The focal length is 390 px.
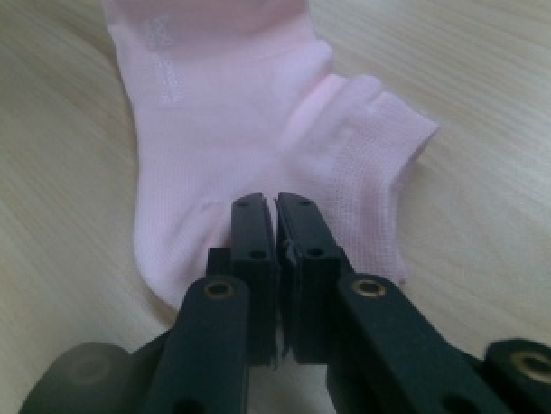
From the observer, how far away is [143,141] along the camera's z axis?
12.2 cm

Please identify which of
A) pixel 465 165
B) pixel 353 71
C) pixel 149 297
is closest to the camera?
pixel 149 297

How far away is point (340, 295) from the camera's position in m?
0.066

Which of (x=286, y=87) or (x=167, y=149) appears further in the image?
(x=286, y=87)

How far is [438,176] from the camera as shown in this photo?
13.9cm

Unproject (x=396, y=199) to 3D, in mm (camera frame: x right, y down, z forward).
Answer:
(31, -2, 105)

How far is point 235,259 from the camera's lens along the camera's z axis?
0.070m

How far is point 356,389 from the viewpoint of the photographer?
63 mm

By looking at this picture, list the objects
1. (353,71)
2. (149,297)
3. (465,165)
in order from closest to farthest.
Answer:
(149,297)
(465,165)
(353,71)

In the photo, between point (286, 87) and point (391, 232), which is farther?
point (286, 87)

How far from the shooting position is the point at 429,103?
0.518ft

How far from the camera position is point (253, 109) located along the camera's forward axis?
0.430 feet

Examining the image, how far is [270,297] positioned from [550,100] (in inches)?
6.09

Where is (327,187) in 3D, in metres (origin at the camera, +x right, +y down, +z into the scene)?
(0.013, -0.005, 0.104)

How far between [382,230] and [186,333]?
0.059 meters

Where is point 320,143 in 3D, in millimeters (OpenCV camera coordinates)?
(12, -18, 112)

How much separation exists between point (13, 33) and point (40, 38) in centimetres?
1.4

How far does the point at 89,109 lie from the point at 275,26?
82 millimetres

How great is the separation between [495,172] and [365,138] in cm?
5.9

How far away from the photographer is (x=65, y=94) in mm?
144

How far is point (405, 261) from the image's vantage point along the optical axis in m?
0.119

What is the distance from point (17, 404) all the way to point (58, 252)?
1.59 inches

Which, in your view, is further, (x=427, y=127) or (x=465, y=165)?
(x=465, y=165)
